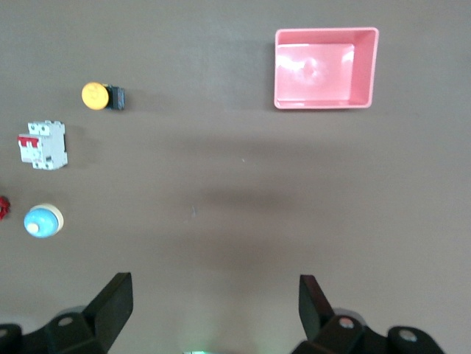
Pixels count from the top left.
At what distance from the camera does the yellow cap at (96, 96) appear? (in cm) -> It's roughly 42 cm from the lens.
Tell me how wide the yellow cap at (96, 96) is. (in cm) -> The yellow cap at (96, 96): about 4 cm.
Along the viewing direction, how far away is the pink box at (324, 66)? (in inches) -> It's 19 in away.
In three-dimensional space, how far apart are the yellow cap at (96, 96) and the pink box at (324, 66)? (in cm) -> roughly 37 cm
